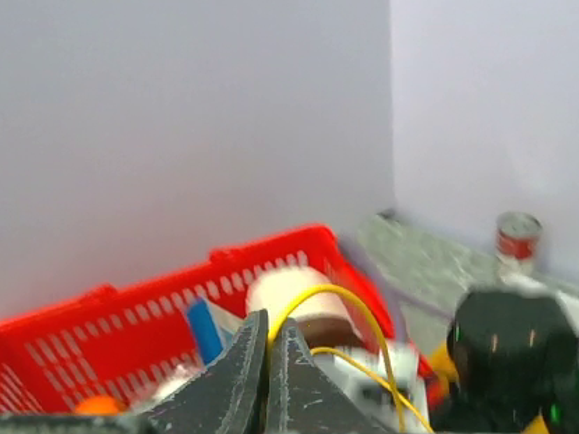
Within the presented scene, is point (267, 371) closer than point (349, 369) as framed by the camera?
Yes

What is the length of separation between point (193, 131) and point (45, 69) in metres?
0.21

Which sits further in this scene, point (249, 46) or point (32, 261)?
point (249, 46)

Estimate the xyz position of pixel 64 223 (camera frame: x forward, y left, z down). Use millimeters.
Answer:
(675, 276, 9)

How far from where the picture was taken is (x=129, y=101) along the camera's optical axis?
68.3 cm

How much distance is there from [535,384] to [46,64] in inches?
22.16

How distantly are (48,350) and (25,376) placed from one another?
0.04 m

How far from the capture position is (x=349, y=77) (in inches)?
36.79

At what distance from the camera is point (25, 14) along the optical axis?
56.9 cm

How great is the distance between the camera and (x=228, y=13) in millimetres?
735

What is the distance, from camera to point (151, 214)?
29.85 inches

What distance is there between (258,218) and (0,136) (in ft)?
1.36

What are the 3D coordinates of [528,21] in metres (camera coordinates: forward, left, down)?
(0.797, -0.342, -0.278)

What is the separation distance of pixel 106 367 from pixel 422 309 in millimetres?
505

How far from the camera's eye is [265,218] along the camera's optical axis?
2.996ft

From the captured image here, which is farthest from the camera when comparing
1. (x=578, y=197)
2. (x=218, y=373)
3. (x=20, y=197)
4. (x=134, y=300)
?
(x=578, y=197)

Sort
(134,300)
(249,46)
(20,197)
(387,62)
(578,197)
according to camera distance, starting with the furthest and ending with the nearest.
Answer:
(387,62) > (578,197) > (249,46) > (134,300) > (20,197)

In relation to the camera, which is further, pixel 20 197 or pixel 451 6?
pixel 451 6

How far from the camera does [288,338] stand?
121 millimetres

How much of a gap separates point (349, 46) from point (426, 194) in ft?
1.12

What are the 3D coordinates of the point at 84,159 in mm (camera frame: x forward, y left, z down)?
(667, 247, -68)

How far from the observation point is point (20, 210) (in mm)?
631

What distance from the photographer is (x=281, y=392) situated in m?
0.09
